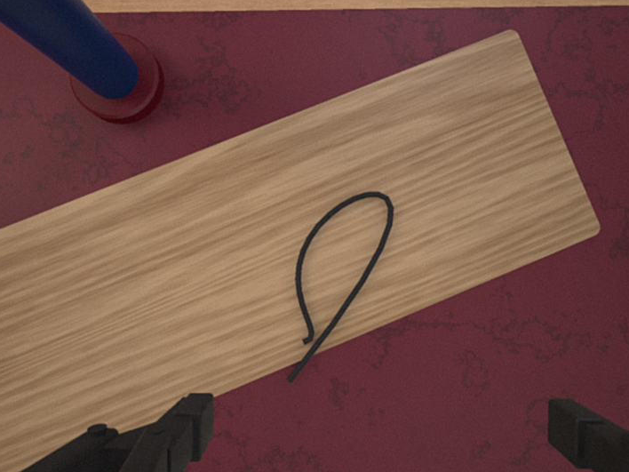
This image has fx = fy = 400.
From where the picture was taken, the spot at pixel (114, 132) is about 0.42 m away.
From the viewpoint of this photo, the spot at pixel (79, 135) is 0.42 m away.
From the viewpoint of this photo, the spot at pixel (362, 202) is 0.43 m away.
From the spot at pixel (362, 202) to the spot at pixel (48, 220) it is 0.33 m.
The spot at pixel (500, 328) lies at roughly 0.43 m from the camera.
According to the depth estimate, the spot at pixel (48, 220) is 0.42 m from the camera.
